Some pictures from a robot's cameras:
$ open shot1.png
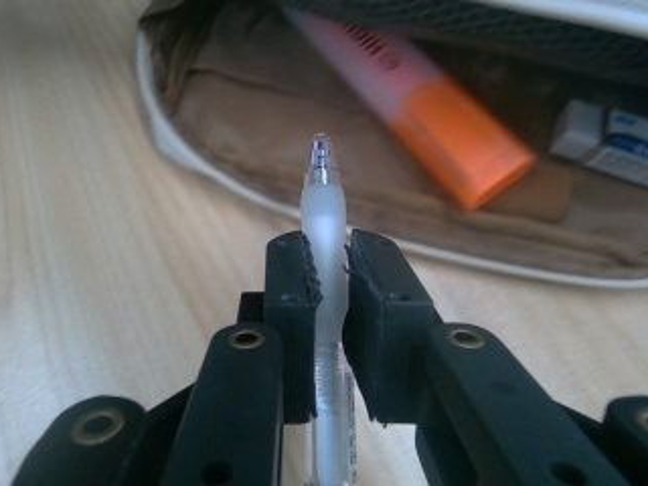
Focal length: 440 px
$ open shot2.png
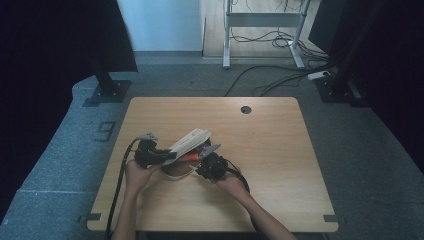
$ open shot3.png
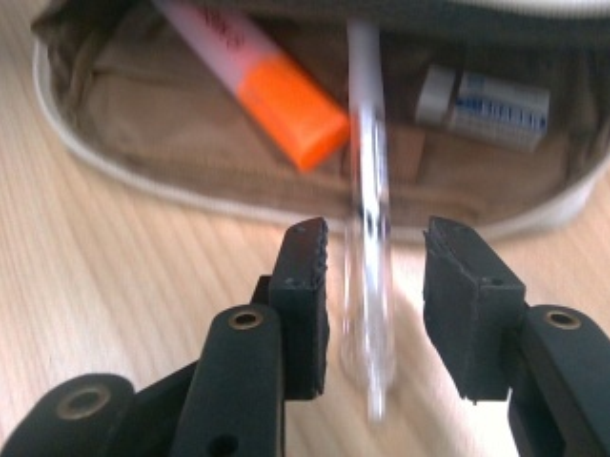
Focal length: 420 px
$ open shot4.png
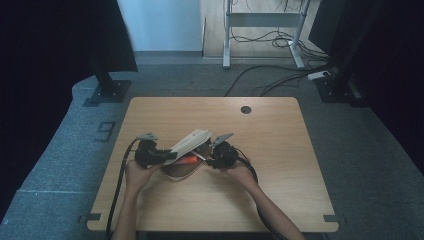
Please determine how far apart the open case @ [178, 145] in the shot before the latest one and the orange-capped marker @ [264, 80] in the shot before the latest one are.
about 4.5cm
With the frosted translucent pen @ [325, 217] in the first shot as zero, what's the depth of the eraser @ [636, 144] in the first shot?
about 4.9cm
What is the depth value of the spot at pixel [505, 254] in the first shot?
about 14.8cm
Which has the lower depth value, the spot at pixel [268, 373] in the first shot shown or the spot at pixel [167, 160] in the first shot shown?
the spot at pixel [268, 373] in the first shot shown
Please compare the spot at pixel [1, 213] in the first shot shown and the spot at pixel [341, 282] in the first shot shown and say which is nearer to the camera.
the spot at pixel [341, 282] in the first shot shown
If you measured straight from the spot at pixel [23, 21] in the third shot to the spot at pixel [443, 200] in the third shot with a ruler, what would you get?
about 22.3cm
